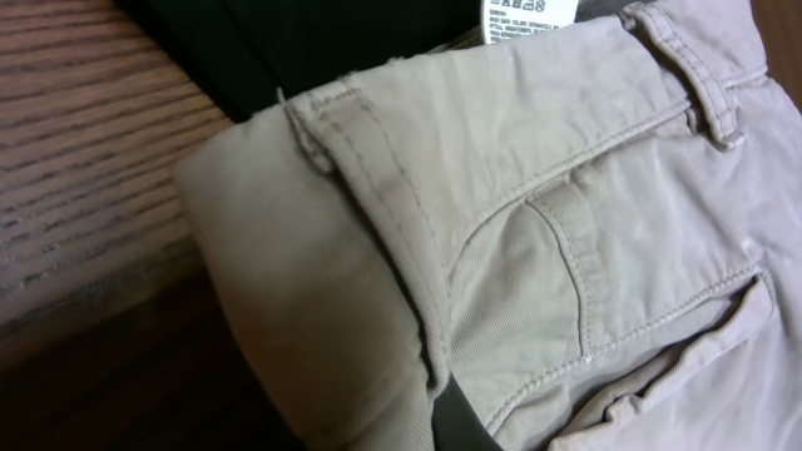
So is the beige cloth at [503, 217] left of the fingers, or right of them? right
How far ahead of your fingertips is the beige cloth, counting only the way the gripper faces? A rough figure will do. 39 mm
